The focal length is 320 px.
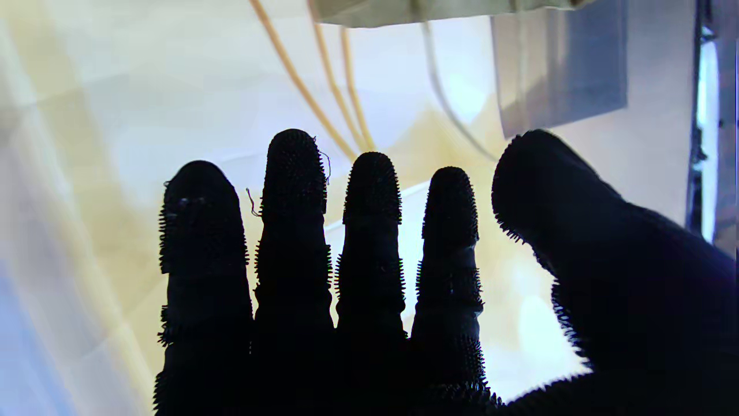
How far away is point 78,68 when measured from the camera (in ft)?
1.059

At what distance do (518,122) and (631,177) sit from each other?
1.177ft

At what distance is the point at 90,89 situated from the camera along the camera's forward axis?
325mm

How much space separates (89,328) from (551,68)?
784 mm

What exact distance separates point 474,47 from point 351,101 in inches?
10.25

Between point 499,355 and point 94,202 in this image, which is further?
point 499,355

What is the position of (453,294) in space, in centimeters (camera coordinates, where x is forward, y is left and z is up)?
(9.9, -2.8, -2.6)

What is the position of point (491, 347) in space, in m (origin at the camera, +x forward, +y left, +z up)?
(0.557, -0.224, -0.240)

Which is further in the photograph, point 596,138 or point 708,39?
point 708,39

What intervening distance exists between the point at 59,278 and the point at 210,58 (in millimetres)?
279

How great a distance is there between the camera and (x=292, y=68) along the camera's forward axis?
42.4cm

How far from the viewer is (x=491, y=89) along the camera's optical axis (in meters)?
0.565

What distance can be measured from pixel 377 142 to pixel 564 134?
0.422 m

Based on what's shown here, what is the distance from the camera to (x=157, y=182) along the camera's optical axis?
33.3 cm

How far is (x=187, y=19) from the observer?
1.203 feet

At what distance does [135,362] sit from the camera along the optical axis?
30.8cm

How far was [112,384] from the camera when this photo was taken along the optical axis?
30.2 cm

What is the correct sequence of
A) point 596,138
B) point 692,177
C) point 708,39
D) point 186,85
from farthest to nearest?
point 708,39, point 692,177, point 596,138, point 186,85

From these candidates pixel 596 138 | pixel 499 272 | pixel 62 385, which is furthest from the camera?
pixel 596 138

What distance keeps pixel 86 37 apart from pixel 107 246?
0.730 feet

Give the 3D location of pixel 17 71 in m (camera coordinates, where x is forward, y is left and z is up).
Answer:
(0.301, 0.339, 0.137)

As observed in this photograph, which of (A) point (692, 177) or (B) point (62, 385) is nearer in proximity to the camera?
(B) point (62, 385)

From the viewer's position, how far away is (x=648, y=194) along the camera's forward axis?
0.749m
